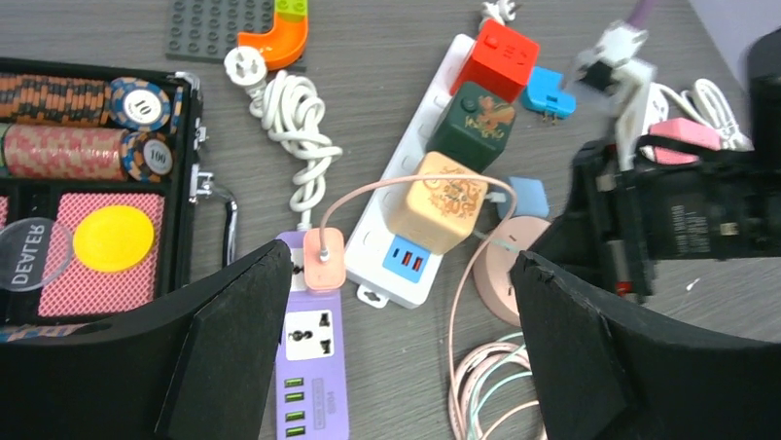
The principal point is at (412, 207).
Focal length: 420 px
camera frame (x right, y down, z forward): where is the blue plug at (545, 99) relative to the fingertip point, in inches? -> (6.2, -5.7, 13.4)
